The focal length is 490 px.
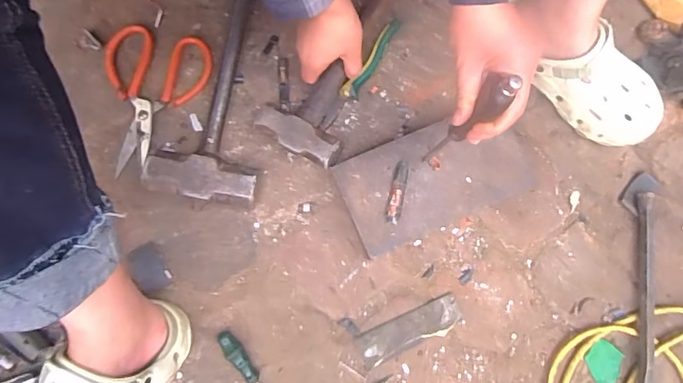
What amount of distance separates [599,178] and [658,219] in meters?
0.094

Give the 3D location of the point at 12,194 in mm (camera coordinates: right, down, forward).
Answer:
(-202, 1, 313)

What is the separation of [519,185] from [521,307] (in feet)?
0.518

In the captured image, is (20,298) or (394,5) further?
(394,5)

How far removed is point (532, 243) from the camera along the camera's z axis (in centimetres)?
62.3

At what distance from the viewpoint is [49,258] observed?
356 millimetres

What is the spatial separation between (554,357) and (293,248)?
0.351 metres

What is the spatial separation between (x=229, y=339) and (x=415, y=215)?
25.4cm

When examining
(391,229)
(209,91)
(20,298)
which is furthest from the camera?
(209,91)

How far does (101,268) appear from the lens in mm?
402

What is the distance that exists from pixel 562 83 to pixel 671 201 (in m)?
0.232

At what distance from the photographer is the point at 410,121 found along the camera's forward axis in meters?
0.640

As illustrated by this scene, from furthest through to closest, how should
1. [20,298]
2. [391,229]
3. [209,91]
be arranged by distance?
[209,91]
[391,229]
[20,298]

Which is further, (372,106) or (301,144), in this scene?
(372,106)

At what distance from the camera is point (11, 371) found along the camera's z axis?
558mm

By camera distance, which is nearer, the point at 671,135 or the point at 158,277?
the point at 158,277

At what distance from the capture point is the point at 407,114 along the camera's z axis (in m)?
0.642

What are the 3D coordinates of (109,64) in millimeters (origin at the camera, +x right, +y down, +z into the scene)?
(-282, -156, 610)

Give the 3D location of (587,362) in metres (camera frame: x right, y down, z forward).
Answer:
(0.313, 0.217, 0.607)

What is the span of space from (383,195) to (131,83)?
0.337 meters

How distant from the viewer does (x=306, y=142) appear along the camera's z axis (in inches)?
22.53

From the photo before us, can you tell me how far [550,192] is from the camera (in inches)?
24.95

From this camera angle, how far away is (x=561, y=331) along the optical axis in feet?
1.988
